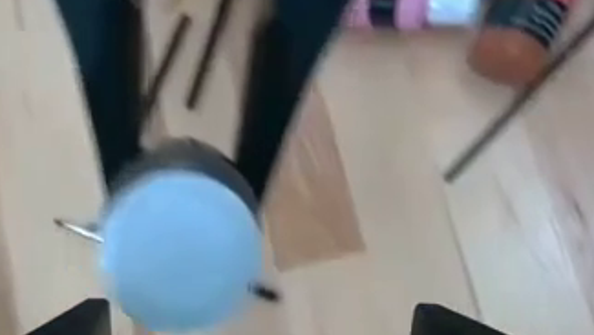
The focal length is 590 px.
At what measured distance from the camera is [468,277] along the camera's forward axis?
29.6 centimetres

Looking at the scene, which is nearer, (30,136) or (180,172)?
(180,172)

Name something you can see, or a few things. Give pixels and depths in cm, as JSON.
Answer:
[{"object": "cap", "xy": [178, 249], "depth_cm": 9.2}]

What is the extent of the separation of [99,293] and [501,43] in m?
0.241

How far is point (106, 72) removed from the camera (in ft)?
0.390

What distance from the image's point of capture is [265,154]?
13.0cm

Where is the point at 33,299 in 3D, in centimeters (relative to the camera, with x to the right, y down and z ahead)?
(-15.6, 7.7, 32.9)

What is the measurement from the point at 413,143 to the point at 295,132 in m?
0.061

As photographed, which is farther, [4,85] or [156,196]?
[4,85]

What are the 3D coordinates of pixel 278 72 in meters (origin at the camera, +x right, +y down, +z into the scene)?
(-0.004, -0.019, 0.124)

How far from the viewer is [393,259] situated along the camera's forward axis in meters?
0.304

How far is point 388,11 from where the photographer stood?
0.310 meters

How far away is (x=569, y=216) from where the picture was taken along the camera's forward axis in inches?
11.66

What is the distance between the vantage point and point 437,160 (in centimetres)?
31.2

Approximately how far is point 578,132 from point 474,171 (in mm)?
49

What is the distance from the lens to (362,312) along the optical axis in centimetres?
29.9

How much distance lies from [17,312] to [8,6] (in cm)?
20.3

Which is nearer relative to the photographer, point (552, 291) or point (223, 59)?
point (552, 291)
